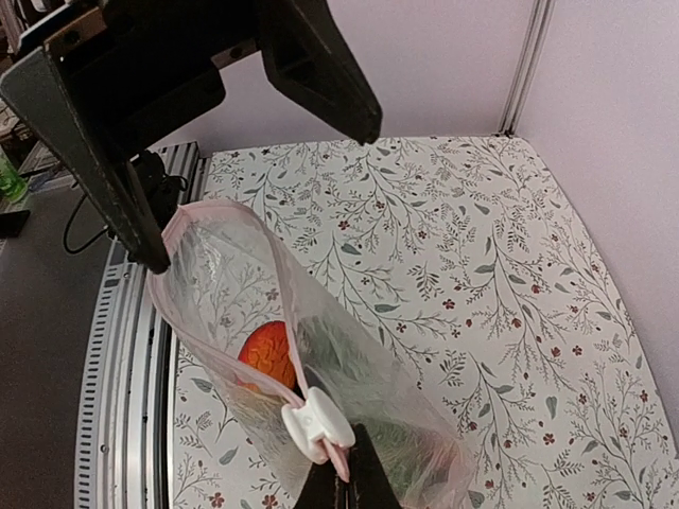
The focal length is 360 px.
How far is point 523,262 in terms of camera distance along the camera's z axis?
534 mm

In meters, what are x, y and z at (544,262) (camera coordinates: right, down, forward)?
(0.337, 0.018, 0.534)

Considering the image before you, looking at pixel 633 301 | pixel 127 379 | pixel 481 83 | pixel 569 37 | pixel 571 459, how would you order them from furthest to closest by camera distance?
1. pixel 481 83
2. pixel 569 37
3. pixel 633 301
4. pixel 127 379
5. pixel 571 459

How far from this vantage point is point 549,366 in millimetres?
428

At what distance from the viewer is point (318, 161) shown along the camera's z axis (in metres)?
0.677

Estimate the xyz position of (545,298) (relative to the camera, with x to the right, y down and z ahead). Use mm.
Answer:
(315, 72, 493)

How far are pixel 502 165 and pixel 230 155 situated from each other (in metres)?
0.557

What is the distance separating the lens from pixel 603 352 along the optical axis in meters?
0.433

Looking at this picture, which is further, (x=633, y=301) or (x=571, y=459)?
(x=633, y=301)

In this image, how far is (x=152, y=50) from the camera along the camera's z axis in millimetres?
112

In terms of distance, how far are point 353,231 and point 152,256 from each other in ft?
1.640

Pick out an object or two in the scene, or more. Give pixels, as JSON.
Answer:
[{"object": "pink zipper", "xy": [282, 269]}]

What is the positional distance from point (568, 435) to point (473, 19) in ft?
2.396

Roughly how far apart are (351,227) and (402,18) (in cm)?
40.9

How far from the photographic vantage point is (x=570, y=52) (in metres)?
0.521

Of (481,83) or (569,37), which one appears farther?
(481,83)

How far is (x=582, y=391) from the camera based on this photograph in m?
0.401

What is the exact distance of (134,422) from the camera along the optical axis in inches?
15.08
